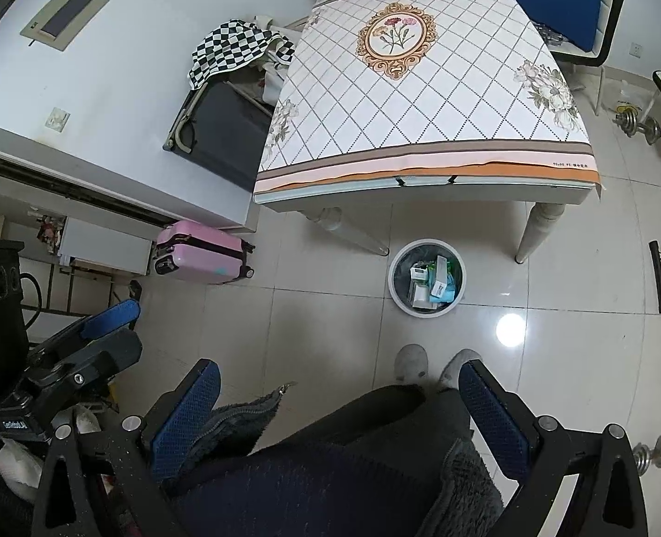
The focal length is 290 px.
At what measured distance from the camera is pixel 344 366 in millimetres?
1203

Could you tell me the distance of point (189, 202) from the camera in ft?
4.12

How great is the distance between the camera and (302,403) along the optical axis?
1.25 metres

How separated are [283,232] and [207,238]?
41.2 centimetres

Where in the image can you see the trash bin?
[426, 277]

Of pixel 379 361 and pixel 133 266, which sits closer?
pixel 379 361

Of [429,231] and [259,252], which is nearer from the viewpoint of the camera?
[429,231]

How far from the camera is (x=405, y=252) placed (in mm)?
932

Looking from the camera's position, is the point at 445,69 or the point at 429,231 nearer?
the point at 445,69

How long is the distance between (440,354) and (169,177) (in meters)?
1.41

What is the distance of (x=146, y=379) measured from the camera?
1.99 meters

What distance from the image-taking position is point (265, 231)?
63.03 inches

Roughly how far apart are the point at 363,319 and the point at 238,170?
97.3cm

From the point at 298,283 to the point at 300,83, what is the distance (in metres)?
0.95

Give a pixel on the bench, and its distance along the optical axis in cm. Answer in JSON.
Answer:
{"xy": [429, 104], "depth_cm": 45.3}

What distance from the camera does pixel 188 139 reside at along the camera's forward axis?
3.570 feet

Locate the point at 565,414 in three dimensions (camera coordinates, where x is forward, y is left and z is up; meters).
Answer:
(0.709, -0.908, -0.556)

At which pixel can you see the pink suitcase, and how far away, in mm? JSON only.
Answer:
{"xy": [200, 253], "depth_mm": 1290}

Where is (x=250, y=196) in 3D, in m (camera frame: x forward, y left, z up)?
(1.604, 0.473, 0.425)

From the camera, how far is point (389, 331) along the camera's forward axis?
3.756ft
